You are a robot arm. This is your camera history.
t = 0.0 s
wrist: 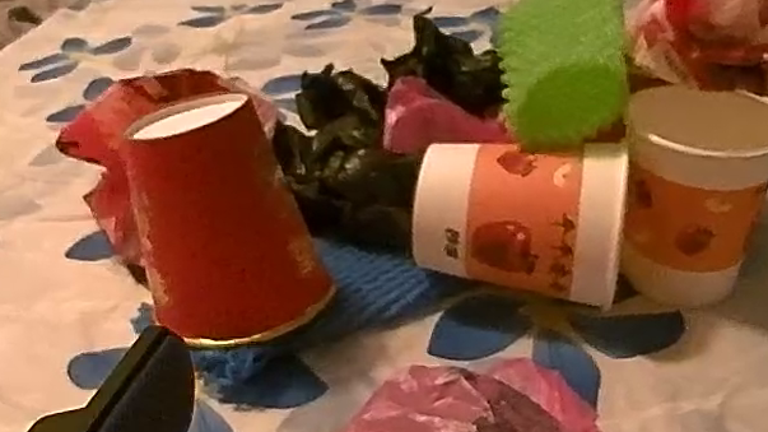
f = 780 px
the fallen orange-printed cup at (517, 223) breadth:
5.5 centimeters
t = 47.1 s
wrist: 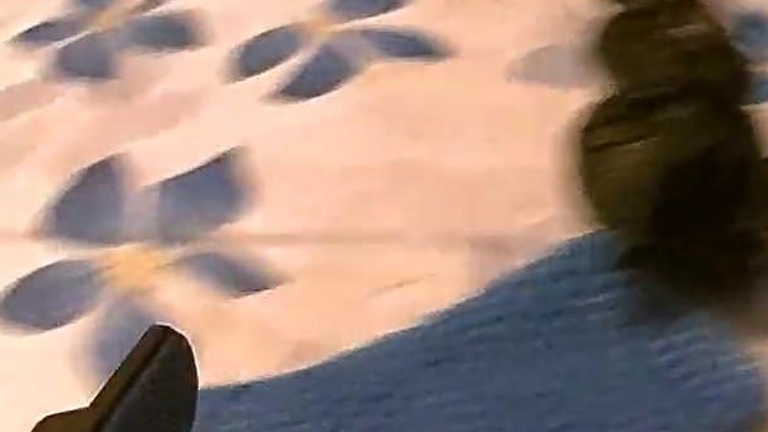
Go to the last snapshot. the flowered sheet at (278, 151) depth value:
27.0 centimeters
